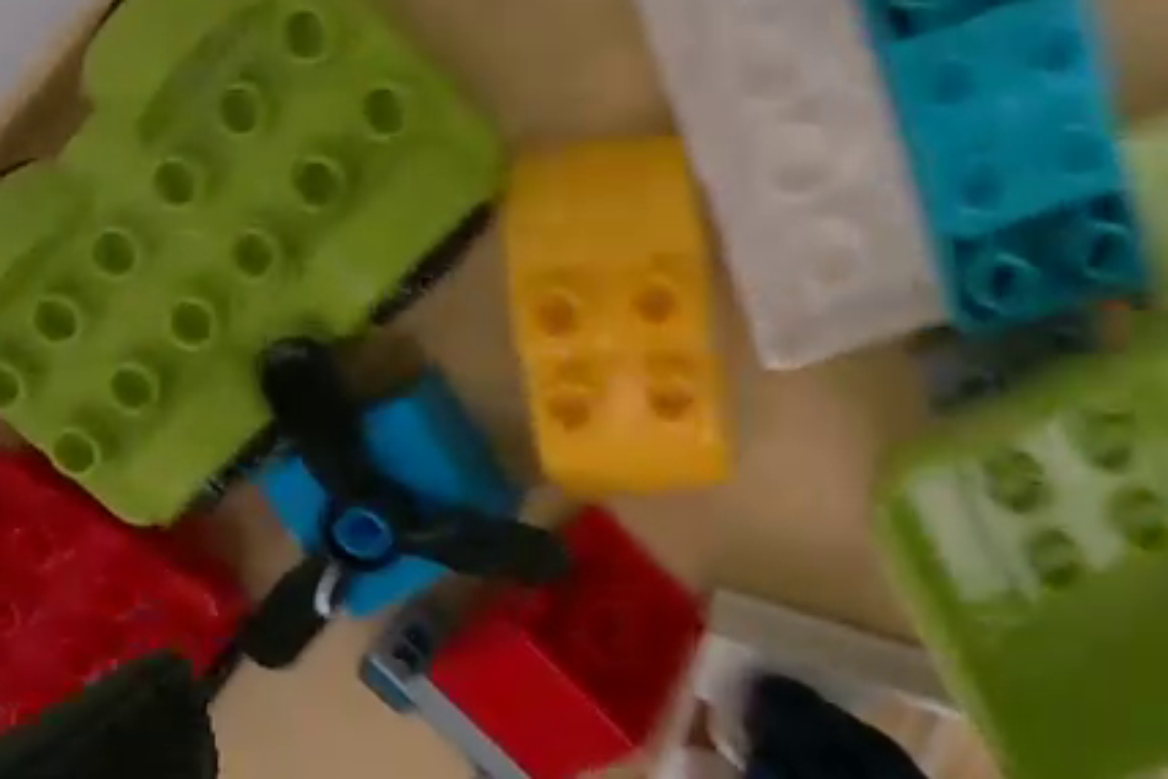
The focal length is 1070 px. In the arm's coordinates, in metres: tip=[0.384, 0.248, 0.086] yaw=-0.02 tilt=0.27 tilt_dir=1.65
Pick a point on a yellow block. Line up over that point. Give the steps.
Yellow block: at (613, 314)
Spot straight below the gripper: (736, 424)
Error right in the picture ~ -0.020 m
Error up in the picture ~ 0.020 m
Picture right, in the arm's axes = (cos(yaw), sin(yaw)) = (cos(-0.02), sin(-0.02)) = (1.000, -0.020)
Picture up, in the arm's axes = (-sin(yaw), cos(yaw)) = (0.020, 1.000)
Move = error right * picture right + error up * picture up = -0.020 * (1.000, -0.020) + 0.020 * (0.020, 1.000) = (-0.020, 0.020) m
New position = tip + move = (0.384, 0.248) + (-0.020, 0.020) = (0.364, 0.268) m
Distance to move = sqrt((-0.020)**2 + 0.020**2) = 0.028 m
Lined up already (within 0.02 m)? 0.028 >= 0.02, so no
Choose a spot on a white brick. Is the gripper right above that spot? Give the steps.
White brick: at (763, 39)
Spot straight below the gripper: (736, 424)
Error right in the picture ~ 0.005 m
Error up in the picture ~ 0.064 m
Picture right, in the arm's axes = (cos(yaw), sin(yaw)) = (cos(-0.02), sin(-0.02)) = (1.000, -0.020)
Picture up, in the arm's axes = (-sin(yaw), cos(yaw)) = (0.020, 1.000)
Move = error right * picture right + error up * picture up = 0.005 * (1.000, -0.020) + 0.064 * (0.020, 1.000) = (0.006, 0.064) m
New position = tip + move = (0.384, 0.248) + (0.006, 0.064) = (0.390, 0.312) m
Distance to move = sqrt(0.006**2 + 0.064**2) = 0.064 m
Lined up (within 0.02 m)? 0.064 >= 0.02, so no
